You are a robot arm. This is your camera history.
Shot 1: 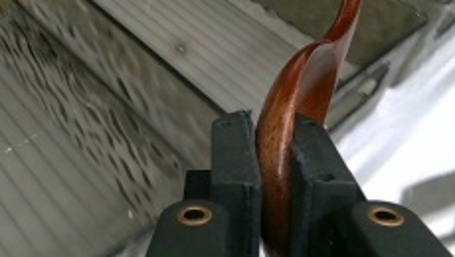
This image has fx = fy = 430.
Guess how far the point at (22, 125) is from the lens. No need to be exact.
Its depth is about 25 cm.
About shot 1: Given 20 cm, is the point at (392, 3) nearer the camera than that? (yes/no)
no
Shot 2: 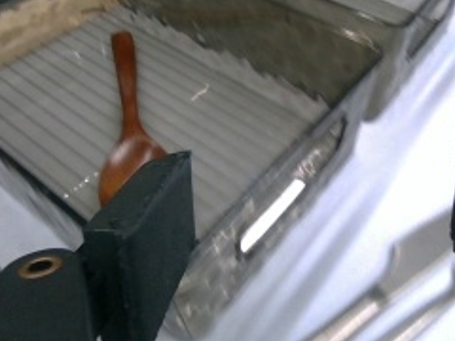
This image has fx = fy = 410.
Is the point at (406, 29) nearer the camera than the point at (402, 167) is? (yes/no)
yes
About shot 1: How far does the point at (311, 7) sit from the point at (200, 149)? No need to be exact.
Roughly 16 cm in a straight line.
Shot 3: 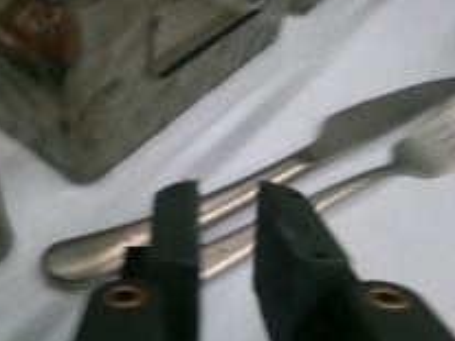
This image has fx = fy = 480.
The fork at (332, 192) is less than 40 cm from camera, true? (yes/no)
yes
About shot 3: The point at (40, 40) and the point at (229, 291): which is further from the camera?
the point at (229, 291)
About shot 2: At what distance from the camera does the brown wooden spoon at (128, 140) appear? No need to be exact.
The depth is 25 cm.
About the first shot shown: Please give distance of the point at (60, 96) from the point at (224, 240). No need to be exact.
Looks like 19 cm.
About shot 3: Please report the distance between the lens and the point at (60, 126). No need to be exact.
About 16 cm from the camera.
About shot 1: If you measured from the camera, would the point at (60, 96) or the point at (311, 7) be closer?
The point at (60, 96) is the nearer one.
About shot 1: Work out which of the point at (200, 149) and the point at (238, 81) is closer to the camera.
I'd say the point at (200, 149).
